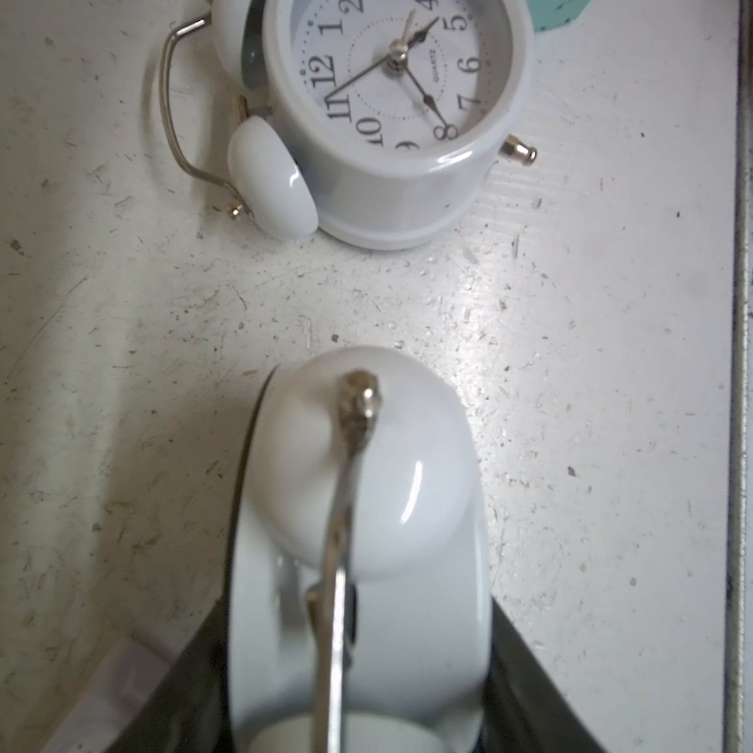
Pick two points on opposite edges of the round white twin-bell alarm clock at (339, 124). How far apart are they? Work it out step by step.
True size ≈ 12.1 cm
Opposite edges: (163, 124), (512, 124)
Apparent size = 512 - 163 = 349 px
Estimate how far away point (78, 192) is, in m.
0.145
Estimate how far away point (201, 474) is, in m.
0.146
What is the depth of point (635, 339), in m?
0.181
